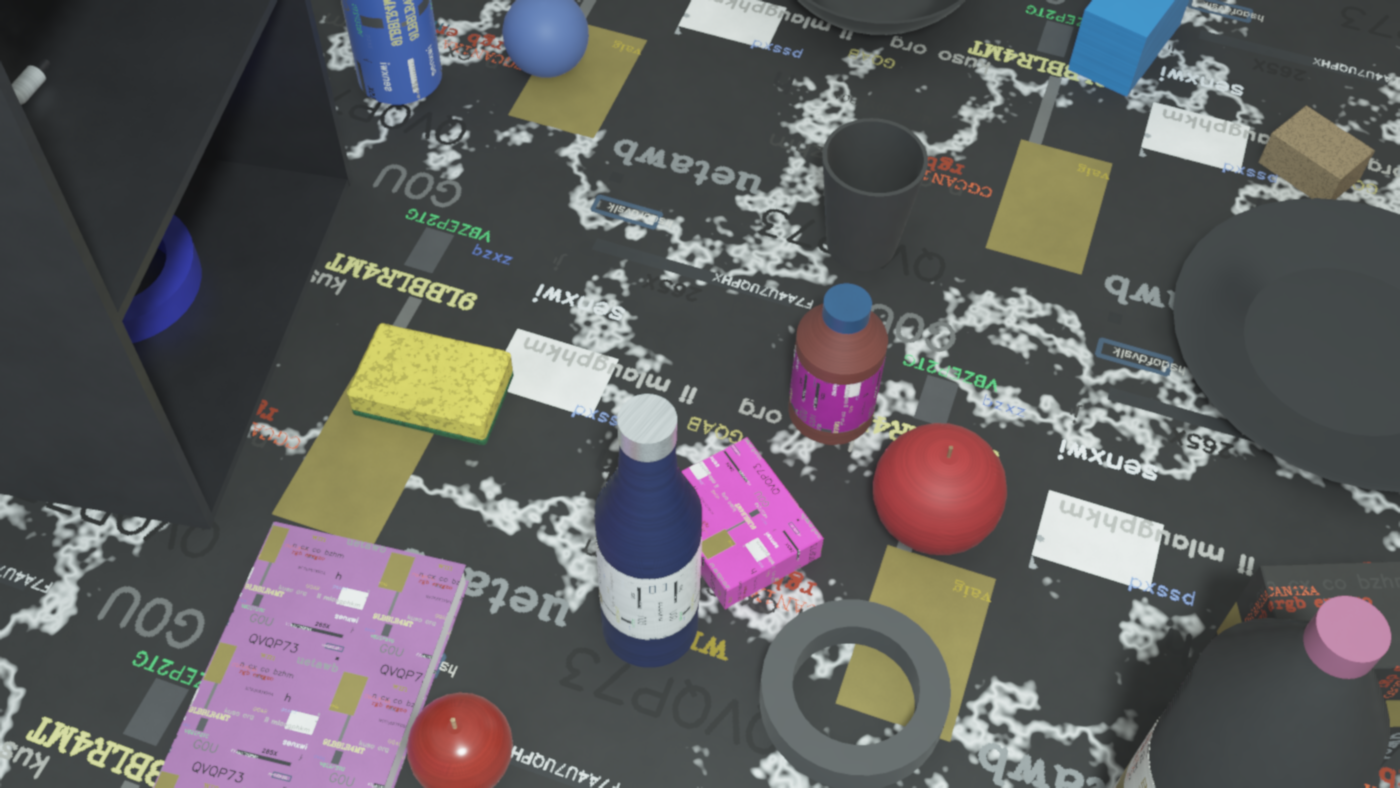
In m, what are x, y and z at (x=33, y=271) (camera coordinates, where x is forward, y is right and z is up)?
(0.808, -0.341, 0.063)

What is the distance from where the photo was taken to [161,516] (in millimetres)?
1013

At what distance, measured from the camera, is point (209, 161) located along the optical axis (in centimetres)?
118.6

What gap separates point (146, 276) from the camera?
1123 mm

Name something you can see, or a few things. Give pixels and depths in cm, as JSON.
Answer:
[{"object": "bottle", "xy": [837, 367], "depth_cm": 99.4}, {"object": "cup", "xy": [871, 168], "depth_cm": 113.7}]

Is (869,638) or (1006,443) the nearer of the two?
(869,638)

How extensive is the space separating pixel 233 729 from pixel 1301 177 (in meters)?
0.855

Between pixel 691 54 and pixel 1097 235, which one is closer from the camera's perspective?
pixel 1097 235

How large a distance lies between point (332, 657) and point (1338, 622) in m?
0.569

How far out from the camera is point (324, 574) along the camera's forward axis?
975mm

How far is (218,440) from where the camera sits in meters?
1.046

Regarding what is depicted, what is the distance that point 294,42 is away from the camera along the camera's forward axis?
1070 millimetres

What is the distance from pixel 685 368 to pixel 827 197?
156 mm

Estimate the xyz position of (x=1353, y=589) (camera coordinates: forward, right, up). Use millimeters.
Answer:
(816, 338, -101)

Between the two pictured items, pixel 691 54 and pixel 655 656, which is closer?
pixel 655 656

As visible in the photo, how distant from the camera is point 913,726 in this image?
0.924 metres

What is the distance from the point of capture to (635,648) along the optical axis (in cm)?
94.8

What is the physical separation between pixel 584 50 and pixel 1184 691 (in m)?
0.717
